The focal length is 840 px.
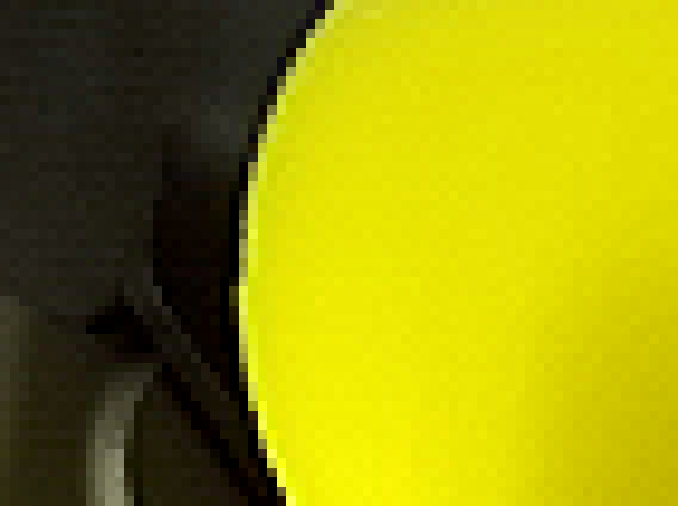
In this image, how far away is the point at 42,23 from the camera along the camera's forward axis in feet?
1.052

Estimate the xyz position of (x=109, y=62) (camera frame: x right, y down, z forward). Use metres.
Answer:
(-0.075, -0.063, 0.299)

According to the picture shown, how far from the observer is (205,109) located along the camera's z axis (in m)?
0.273

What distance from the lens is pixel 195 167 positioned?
0.264 meters

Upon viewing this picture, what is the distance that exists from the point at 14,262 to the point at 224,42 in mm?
138

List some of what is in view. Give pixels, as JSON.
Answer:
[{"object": "sponge", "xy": [673, 319]}]

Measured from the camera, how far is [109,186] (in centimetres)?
31.2

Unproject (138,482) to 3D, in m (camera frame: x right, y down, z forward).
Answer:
(-0.051, 0.059, 0.218)

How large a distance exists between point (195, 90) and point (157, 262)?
6.2 cm

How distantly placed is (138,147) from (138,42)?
3.4 cm

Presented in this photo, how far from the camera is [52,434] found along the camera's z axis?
21.4 centimetres

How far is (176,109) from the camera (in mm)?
280

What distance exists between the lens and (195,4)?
0.889ft

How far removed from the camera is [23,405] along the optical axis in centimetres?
21.4
